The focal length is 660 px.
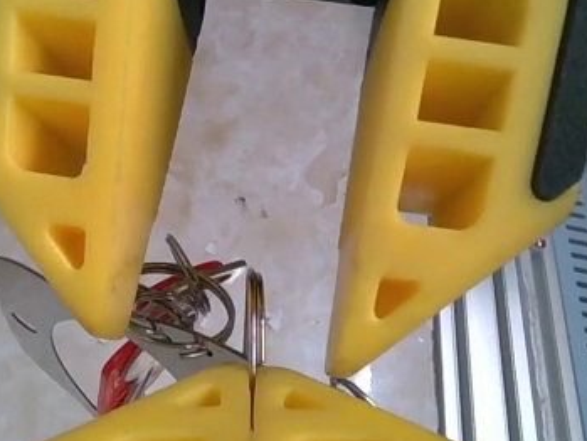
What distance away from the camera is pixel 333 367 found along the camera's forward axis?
0.304ft

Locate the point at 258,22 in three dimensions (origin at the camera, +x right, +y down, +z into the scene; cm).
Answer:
(-2.8, -15.4, 50.6)

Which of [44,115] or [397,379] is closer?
[44,115]

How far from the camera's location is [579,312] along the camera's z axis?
0.46m

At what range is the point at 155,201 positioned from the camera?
0.368ft

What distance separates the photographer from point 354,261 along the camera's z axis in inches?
3.46

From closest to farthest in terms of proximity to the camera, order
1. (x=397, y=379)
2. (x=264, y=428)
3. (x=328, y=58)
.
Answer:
1. (x=264, y=428)
2. (x=397, y=379)
3. (x=328, y=58)

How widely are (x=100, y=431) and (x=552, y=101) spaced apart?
0.07 metres

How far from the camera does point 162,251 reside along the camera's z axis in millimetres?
400

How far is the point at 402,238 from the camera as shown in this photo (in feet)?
0.28

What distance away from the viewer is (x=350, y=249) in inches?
3.60

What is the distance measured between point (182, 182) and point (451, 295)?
349 millimetres

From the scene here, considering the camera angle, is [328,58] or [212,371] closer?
[212,371]

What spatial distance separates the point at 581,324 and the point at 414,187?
1.317 feet

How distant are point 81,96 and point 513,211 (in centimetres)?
5.8

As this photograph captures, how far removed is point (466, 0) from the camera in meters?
0.09

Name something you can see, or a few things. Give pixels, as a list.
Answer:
- keyring (256, 334)

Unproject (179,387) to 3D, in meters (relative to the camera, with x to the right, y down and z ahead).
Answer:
(-0.015, 0.021, 0.085)
